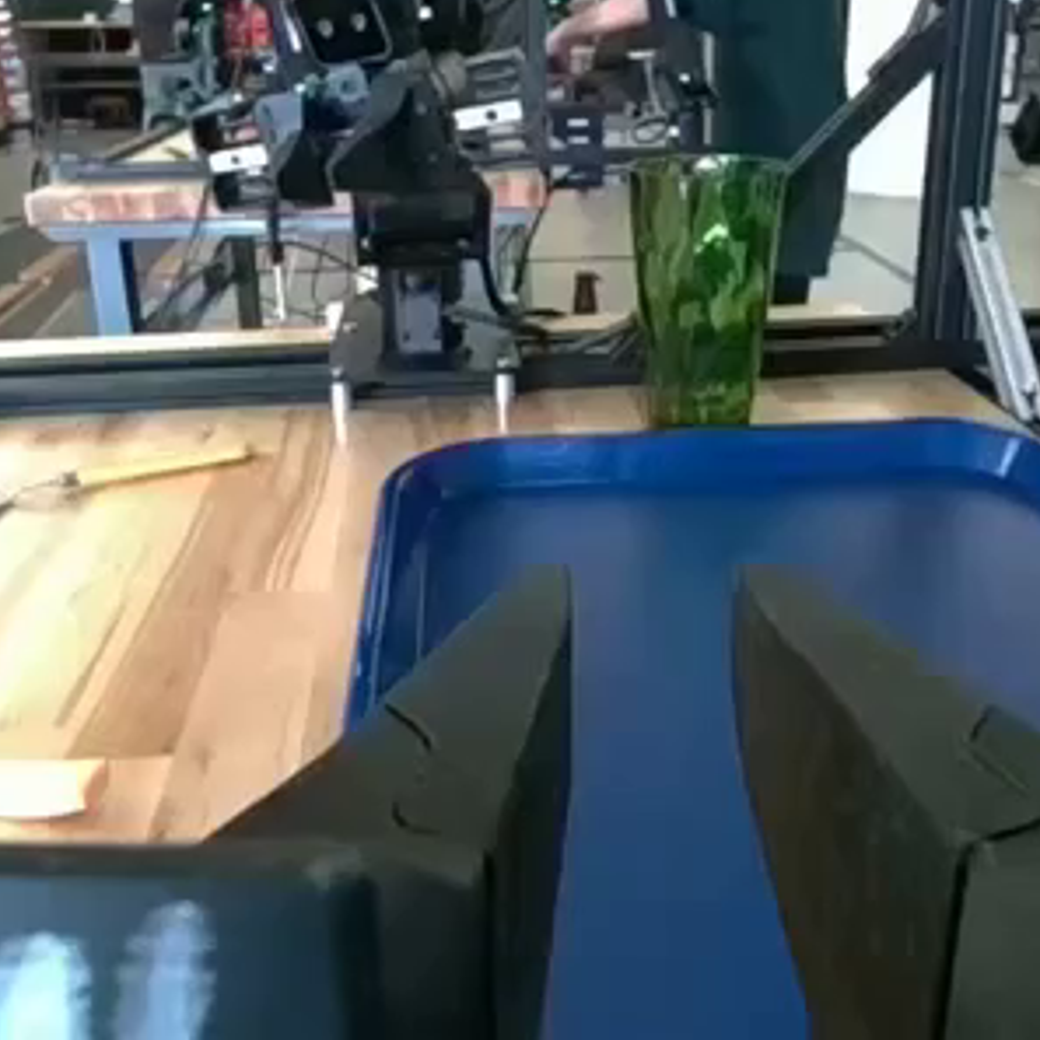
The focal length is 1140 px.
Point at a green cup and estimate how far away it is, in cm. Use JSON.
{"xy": [705, 197], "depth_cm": 64.7}
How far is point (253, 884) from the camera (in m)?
0.04
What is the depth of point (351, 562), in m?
0.54
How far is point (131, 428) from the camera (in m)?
0.72
